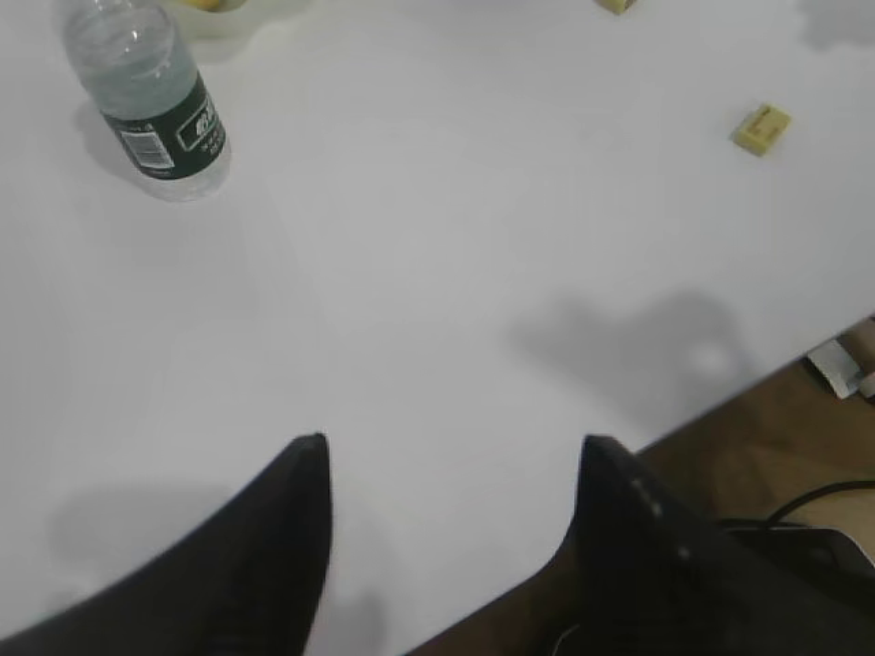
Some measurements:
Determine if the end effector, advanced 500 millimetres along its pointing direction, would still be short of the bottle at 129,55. No.
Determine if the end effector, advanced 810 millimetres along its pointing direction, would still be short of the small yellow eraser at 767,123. No.
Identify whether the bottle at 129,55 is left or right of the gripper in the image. left
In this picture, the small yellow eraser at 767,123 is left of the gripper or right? right
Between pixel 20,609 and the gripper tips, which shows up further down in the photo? Pixel 20,609.
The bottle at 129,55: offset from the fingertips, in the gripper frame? 160 millimetres left, 70 millimetres up, 264 millimetres forward.
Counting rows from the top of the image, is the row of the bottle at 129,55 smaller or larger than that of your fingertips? Smaller.
